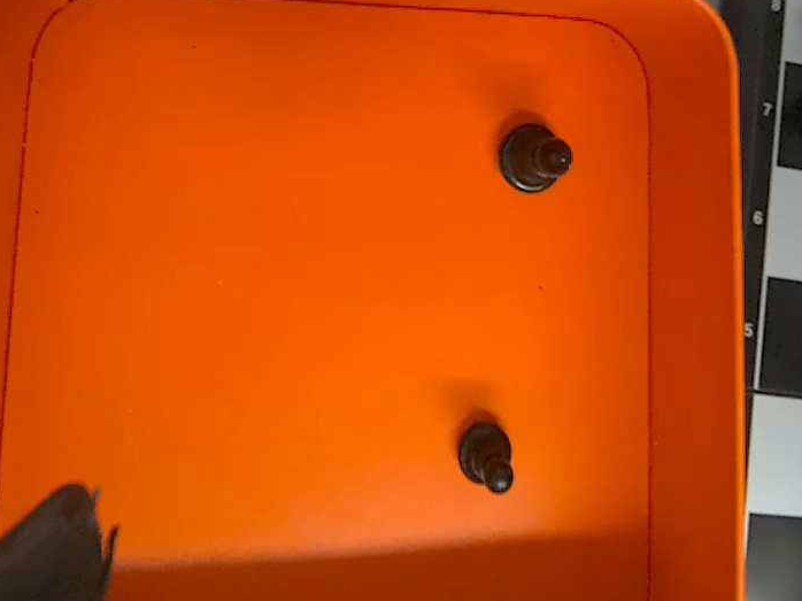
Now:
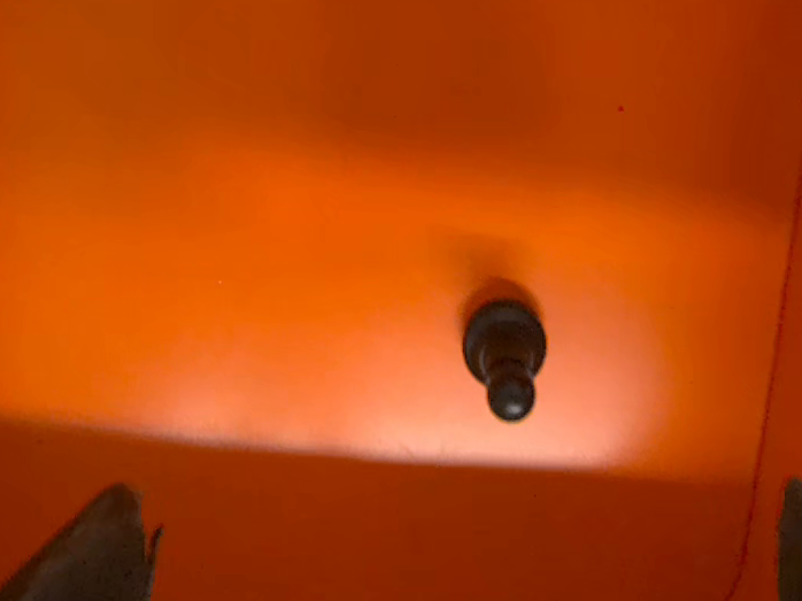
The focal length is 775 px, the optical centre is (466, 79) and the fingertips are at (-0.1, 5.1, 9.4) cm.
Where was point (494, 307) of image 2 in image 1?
[475, 428]
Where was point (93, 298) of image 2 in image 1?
[205, 460]
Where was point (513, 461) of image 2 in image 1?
[498, 536]
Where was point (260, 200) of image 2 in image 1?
[319, 375]
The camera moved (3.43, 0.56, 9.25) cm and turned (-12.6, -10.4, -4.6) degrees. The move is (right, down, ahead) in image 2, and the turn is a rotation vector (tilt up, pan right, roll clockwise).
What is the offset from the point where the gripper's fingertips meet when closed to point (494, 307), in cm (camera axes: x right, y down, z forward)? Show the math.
Match in image 1: (475, 428)
Lens distortion: small
Without the rotation = (475, 428) rotated by (12.6, 10.4, 4.6) degrees = (592, 247)
Parallax in x = 592 − 494 = 98 px
Pixels from centre = 592 − 466 = 126 px
Depth = (focal length × move right − pixels from centre × move ahead) ÷ parallax = (775 × 3.43 − 126 × 9.25) ÷ 98 = (2658.25 − 1165.5) ÷ 98 = 1492.75 ÷ 98 = 15.2 cm
Right of the camera ≈ 0.6 cm
Down from the camera ≈ 4.2 cm
From the fingertips = (right, down, depth) − fingertips = (0.6, 4.2, 15.2) − (-0.1, 5.1, 9.4) = (0.7, -0.9, 5.8) cm
Between the fingers? no
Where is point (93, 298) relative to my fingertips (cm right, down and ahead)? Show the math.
Match in image 1: (205, 460)
Lens distortion: small
Without the rotation = (205, 460) rotated by (12.6, 10.4, 4.6) degrees = (348, 241)
Parallax in x = 348 − 93 = 255 px
Pixels from centre = 348 − 466 = -118 px
Depth = (focal length × move right − pixels from centre × move ahead) ÷ parallax = (775 × 3.43 − (-118) × 9.25) ÷ 255 = (2658.25 − (-1091.5)) ÷ 255 = 3749.75 ÷ 255 = 14.7 cm
Right of the camera ≈ -7.1 cm
Down from the camera ≈ 3.9 cm
From the fingertips = (right, down, depth) − fingertips = (-7.1, 3.9, 14.7) − (-0.1, 5.1, 9.4) = (-7.0, -1.2, 5.3) cm
Between the fingers? no
